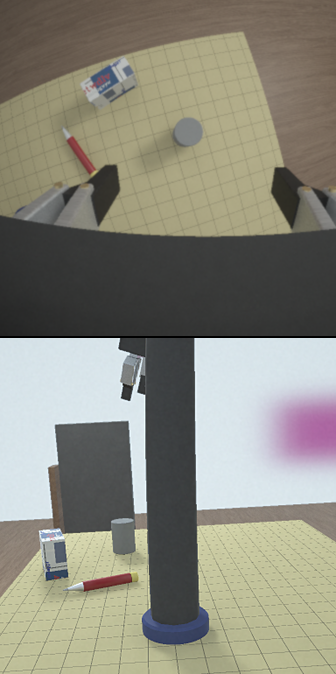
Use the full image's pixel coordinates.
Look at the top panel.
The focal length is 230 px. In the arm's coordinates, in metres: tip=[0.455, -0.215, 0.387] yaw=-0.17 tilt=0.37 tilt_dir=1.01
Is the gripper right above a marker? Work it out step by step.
Marker: at (80, 152)
Where the gripper would land: (171, 160)
Offset right in the picture ≈ -0.180 m
Offset up in the picture ≈ 0.013 m
Picture right, in the arm's axes = (cos(yaw), sin(yaw)) = (cos(-0.17), sin(-0.17)) = (0.986, -0.169)
Picture up, in the arm's axes = (-sin(yaw), cos(yaw)) = (0.169, 0.986)
Move = offset right × picture right + offset up × picture up = -0.180 × (0.986, -0.169) + 0.013 × (0.169, 0.986) = (-0.175, 0.043) m
New position = tip + move = (0.455, -0.215) + (-0.175, 0.043) = (0.280, -0.172) m
Length of the move = √((-0.175)² + 0.043²) = 0.180 m
Lined up (within 0.02 m)? 0.180 ≥ 0.02, so no
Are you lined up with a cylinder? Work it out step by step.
Cylinder: at (188, 132)
Where the gripper would land: (171, 160)
Offset right in the picture ≈ 0.024 m
Offset up in the picture ≈ 0.051 m
Picture right, in the arm's axes = (cos(yaw), sin(yaw)) = (cos(-0.17), sin(-0.17)) = (0.986, -0.169)
Picture up, in the arm's axes = (-sin(yaw), cos(yaw)) = (0.169, 0.986)
Move = offset right × picture right + offset up × picture up = 0.024 × (0.986, -0.169) + 0.051 × (0.169, 0.986) = (0.032, 0.046) m
New position = tip + move = (0.455, -0.215) + (0.032, 0.046) = (0.487, -0.169) m
Length of the move = √(0.032² + 0.046²) = 0.056 m
Lined up (within 0.02 m)? 0.056 ≥ 0.02, so no
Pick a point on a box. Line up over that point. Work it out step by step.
Box: at (109, 84)
Where the gripper would land: (171, 160)
Offset right in the picture ≈ -0.113 m
Offset up in the picture ≈ 0.130 m
Picture right, in the arm's axes = (cos(yaw), sin(yaw)) = (cos(-0.17), sin(-0.17)) = (0.986, -0.169)
Picture up, in the arm's axes = (-sin(yaw), cos(yaw)) = (0.169, 0.986)
Move = offset right × picture right + offset up × picture up = -0.113 × (0.986, -0.169) + 0.130 × (0.169, 0.986) = (-0.089, 0.147) m
New position = tip + move = (0.455, -0.215) + (-0.089, 0.147) = (0.366, -0.068) m
Length of the move = √((-0.089)² + 0.147²) = 0.172 m
Lined up before the move (within 0.02 m)? 0.172 ≥ 0.02, so no
